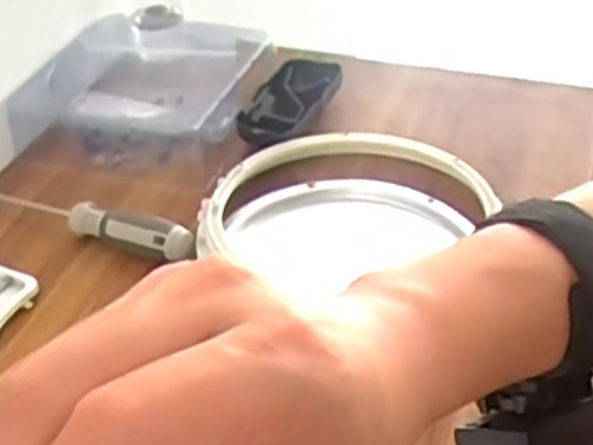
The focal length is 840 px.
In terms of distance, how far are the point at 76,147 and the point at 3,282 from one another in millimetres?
169

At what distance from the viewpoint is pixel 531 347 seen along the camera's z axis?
275 millimetres

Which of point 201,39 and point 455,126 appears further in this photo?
point 201,39

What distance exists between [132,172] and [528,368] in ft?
1.406

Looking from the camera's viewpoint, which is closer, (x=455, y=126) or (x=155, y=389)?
(x=155, y=389)

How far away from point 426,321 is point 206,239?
0.311 metres

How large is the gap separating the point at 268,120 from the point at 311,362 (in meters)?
0.495

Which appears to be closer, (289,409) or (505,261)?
(289,409)

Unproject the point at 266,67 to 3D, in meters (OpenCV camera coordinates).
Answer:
(-0.027, -0.138, 0.742)

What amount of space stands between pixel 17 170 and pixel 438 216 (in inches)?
13.30

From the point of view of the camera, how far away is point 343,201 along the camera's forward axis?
0.605 m

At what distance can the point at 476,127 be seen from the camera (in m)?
0.682

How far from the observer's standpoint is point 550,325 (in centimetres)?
27.7

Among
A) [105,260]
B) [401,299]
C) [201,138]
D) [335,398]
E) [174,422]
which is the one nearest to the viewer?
[174,422]

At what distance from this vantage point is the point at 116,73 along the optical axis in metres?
0.749

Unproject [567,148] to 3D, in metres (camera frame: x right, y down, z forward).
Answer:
(0.214, -0.059, 0.663)

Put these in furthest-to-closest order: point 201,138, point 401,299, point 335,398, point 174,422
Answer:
1. point 201,138
2. point 401,299
3. point 335,398
4. point 174,422

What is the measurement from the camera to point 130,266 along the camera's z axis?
0.567 metres

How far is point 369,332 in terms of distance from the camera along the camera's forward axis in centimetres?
23.0

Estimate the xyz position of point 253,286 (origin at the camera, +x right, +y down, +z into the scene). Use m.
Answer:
(-0.010, 0.015, 0.197)

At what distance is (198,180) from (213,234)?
0.284ft

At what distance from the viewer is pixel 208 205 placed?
1.913 ft

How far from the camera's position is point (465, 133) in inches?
26.48
